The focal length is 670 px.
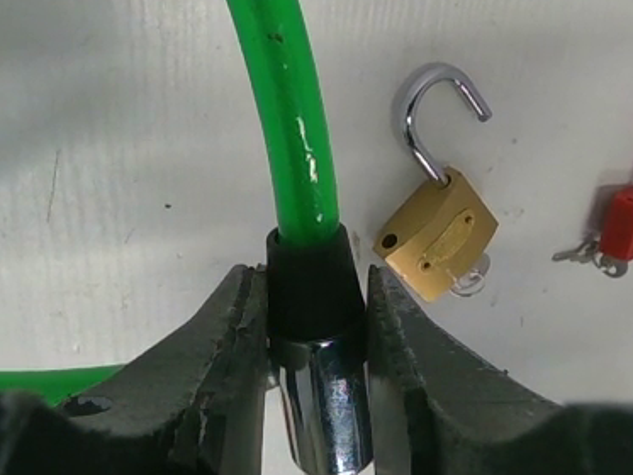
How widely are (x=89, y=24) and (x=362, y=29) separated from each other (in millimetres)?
93

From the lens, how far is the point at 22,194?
0.203m

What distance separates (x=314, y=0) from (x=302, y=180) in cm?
11.5

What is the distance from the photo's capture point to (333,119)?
24.2cm

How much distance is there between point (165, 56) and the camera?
204 millimetres

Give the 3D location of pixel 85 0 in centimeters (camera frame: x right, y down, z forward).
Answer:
(-6.6, -6.8, 18.6)

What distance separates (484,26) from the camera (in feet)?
0.837

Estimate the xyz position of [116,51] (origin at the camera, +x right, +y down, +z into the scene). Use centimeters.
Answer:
(-6.0, -5.6, 19.6)

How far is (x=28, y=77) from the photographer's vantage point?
0.617ft

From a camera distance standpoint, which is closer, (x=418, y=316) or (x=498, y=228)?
(x=418, y=316)

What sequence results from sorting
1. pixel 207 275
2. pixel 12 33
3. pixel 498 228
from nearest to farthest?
pixel 12 33 → pixel 207 275 → pixel 498 228

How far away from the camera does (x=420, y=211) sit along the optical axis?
0.887ft

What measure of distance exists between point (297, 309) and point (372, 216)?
0.143 meters

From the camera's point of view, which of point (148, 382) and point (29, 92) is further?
point (29, 92)

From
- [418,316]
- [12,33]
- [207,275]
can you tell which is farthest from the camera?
[207,275]

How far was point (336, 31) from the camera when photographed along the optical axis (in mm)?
226

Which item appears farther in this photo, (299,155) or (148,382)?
(299,155)

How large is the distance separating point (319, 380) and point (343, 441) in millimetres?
18

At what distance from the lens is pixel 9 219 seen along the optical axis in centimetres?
20.5

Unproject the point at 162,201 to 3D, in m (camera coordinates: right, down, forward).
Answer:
(-0.052, -0.013, 0.226)

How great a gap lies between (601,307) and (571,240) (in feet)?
0.223

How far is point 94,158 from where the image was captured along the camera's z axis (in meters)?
0.208

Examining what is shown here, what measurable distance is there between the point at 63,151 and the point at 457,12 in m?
0.150
